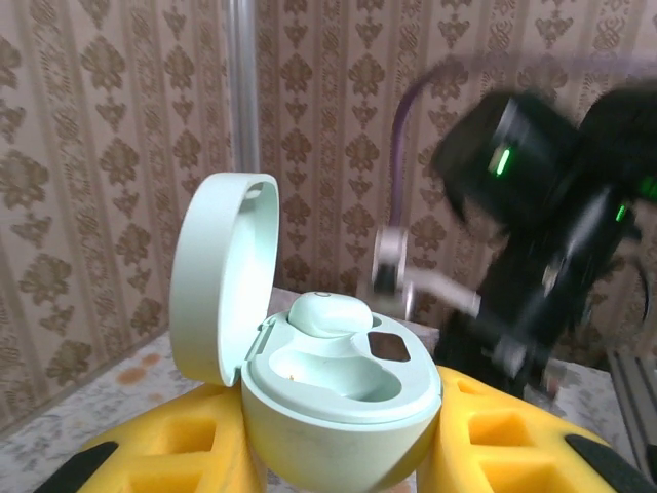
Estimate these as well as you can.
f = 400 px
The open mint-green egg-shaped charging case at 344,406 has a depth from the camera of 6.3 centimeters.
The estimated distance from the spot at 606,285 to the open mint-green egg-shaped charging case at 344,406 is 73.2 centimeters.
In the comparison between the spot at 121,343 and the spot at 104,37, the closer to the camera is the spot at 104,37.
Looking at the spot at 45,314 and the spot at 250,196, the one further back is the spot at 45,314.
